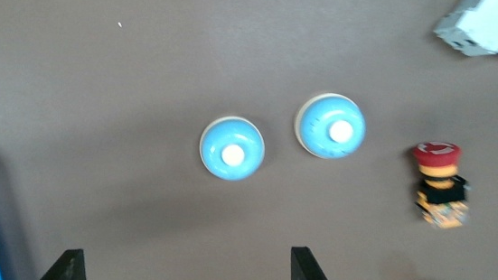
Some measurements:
1. After going 21 cm forward, am I still short of the red-capped emergency button @ [435, 154]?
no
2. Is the red-capped emergency button @ [435, 154] positioned to the left or right of the gripper in this frame?
right
3. in gripper frame, up/down to the red-capped emergency button @ [435, 154] (centimetres)? Digits only. Count down as positive.
-1.5
